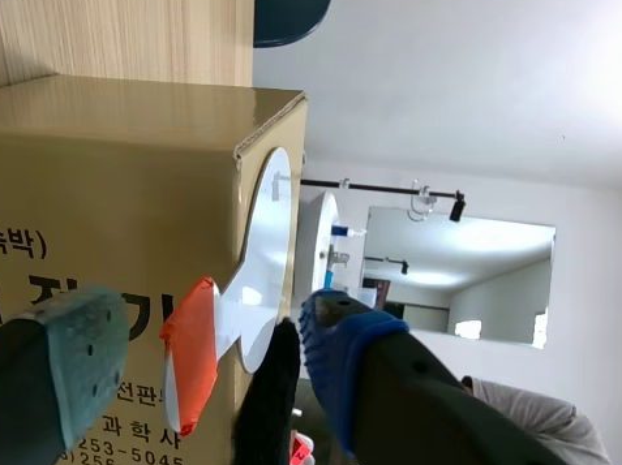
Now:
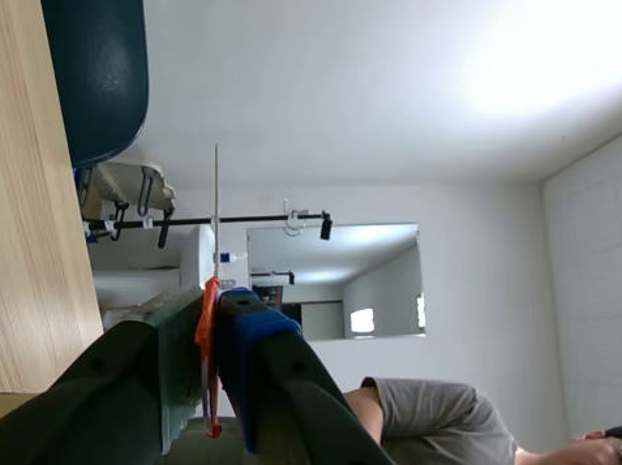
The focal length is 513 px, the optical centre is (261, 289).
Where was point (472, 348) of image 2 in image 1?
[593, 373]
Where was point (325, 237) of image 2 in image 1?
[454, 219]
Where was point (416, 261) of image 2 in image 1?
[546, 274]
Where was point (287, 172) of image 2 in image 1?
[423, 153]
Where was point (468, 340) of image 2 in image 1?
[590, 364]
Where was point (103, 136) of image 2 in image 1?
[284, 21]
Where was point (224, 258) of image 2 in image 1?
[342, 232]
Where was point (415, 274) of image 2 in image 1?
[541, 288]
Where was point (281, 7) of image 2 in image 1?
out of view
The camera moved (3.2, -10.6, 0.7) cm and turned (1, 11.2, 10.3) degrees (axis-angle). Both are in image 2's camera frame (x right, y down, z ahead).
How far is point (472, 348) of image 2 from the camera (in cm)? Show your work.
Match in image 1: (593, 373)
Lens distortion: too large to triangulate
Depth by eye ≈ 252.8 cm
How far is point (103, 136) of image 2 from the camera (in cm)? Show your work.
Match in image 1: (284, 21)
Lens distortion: small
With the camera's turn undone = (284, 21) rotated by (-1, -11.2, -10.3) degrees = (136, 36)
Shift in y = 36 - 136 = -100 px
Pixels from centre = 36 - 289 = -253 px
Depth = (focal length · move down - pixels from centre · move ahead) / shift = (513 · (-10.6) - (-253) · 0.7) / (-100) = (-5437.8 - (-177.1)) / (-100) = -5260.7 / (-100) = 52.6 cm
